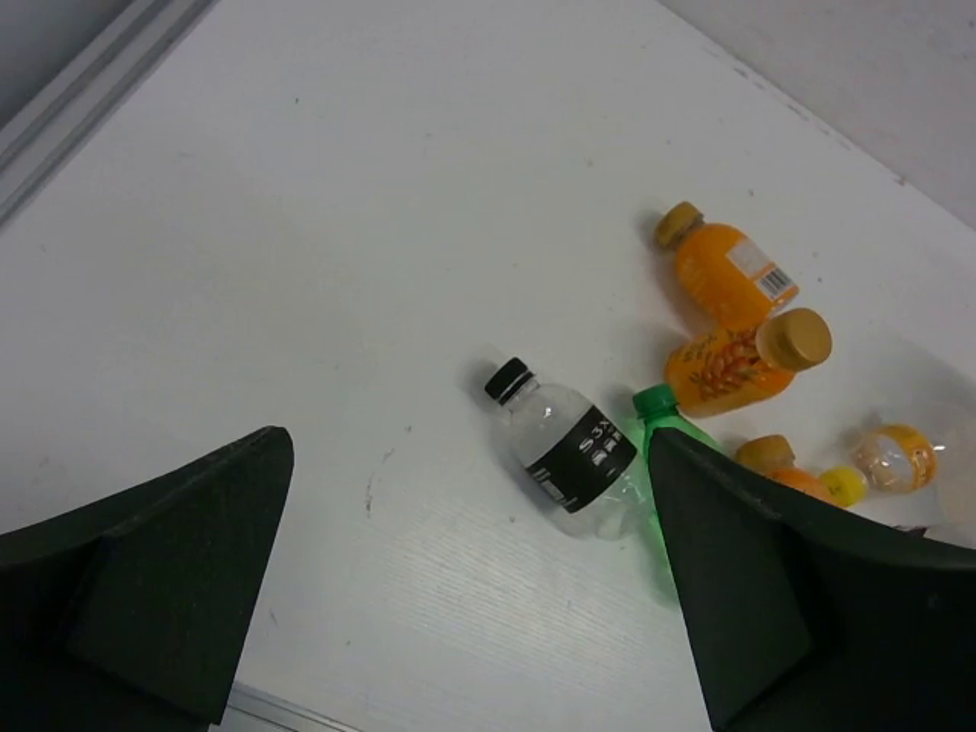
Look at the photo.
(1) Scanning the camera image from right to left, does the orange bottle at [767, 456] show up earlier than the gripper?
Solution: yes
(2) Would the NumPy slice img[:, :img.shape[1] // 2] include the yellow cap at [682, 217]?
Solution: no
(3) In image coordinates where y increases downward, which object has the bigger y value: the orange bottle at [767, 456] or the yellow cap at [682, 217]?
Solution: the orange bottle
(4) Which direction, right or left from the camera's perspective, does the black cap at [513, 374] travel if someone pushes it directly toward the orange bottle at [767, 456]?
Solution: right
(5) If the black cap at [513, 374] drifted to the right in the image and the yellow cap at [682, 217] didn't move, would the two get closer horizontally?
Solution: yes
